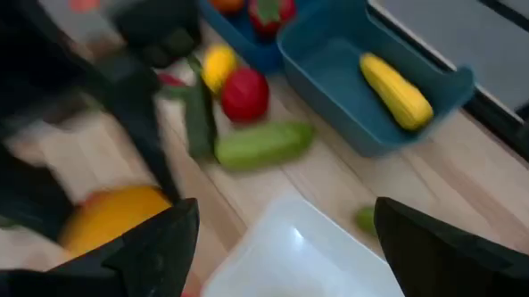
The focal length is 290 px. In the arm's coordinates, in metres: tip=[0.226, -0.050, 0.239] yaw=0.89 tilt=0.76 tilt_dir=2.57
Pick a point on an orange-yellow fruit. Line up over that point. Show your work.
Orange-yellow fruit: pixel (115, 210)
Where the gripper would land: (292, 261)
Gap right in the picture: about -0.093 m
Gap up in the picture: about 0.011 m
Picture right, in the arm's axes = (cos(yaw), sin(yaw)) = (cos(0.89), sin(0.89)) = (0.629, 0.777)
Picture up, in the arm's axes = (-sin(yaw), cos(yaw)) = (-0.777, 0.629)
Move = gap right * picture right + gap up * picture up = -0.093 * (0.629, 0.777) + 0.011 * (-0.777, 0.629) = (-0.067, -0.065) m
Goal = tip + move = (0.226, -0.050) + (-0.067, -0.065) = (0.159, -0.115) m
Distance to move = sqrt((-0.067)^2 + (-0.065)^2) = 0.093 m
Lined up before the move (within 0.02 m)? 0.093 >= 0.02, so no
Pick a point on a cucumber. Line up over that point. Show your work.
Cucumber: pixel (260, 146)
Where the gripper would land: (292, 261)
Gap right in the picture: about -0.034 m
Gap up in the picture: about 0.126 m
Picture right, in the arm's axes = (cos(yaw), sin(yaw)) = (cos(0.89), sin(0.89)) = (0.629, 0.777)
Picture up, in the arm's axes = (-sin(yaw), cos(yaw)) = (-0.777, 0.629)
Move = gap right * picture right + gap up * picture up = -0.034 * (0.629, 0.777) + 0.126 * (-0.777, 0.629) = (-0.119, 0.053) m
Goal = tip + move = (0.226, -0.050) + (-0.119, 0.053) = (0.107, 0.003) m
Distance to move = sqrt((-0.119)^2 + 0.053^2) = 0.130 m
Lined up before the move (within 0.02 m)? 0.130 >= 0.02, so no
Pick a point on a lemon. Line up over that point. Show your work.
Lemon: pixel (219, 61)
Where the gripper would land: (292, 261)
Gap right in the picture: about -0.087 m
Gap up in the picture: about 0.246 m
Picture right, in the arm's axes = (cos(yaw), sin(yaw)) = (cos(0.89), sin(0.89)) = (0.629, 0.777)
Picture up, in the arm's axes = (-sin(yaw), cos(yaw)) = (-0.777, 0.629)
Move = gap right * picture right + gap up * picture up = -0.087 * (0.629, 0.777) + 0.246 * (-0.777, 0.629) = (-0.246, 0.087) m
Goal = tip + move = (0.226, -0.050) + (-0.246, 0.087) = (-0.020, 0.037) m
Distance to move = sqrt((-0.246)^2 + 0.087^2) = 0.261 m
Lined up before the move (within 0.02 m)? 0.261 >= 0.02, so no
